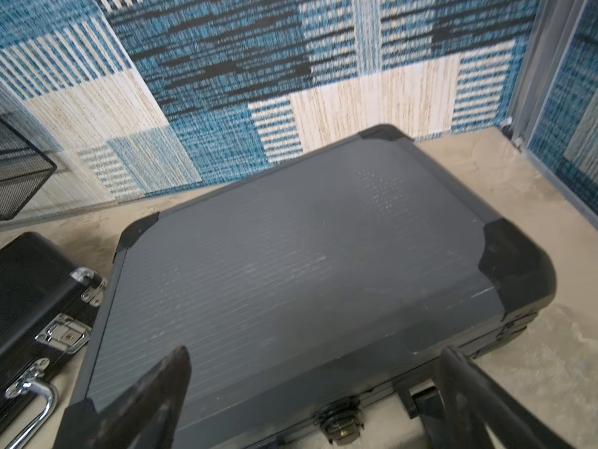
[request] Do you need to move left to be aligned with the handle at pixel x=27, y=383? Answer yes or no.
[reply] Yes
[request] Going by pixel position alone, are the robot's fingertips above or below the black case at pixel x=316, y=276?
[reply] Below
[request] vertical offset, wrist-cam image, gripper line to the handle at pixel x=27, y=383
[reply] Down 16.1cm
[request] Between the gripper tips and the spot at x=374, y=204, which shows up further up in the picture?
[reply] The spot at x=374, y=204
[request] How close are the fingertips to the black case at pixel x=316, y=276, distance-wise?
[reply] 8.4cm
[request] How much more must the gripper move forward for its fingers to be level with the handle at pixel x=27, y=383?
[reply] 9.4cm
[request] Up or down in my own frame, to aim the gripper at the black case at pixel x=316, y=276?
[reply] Down
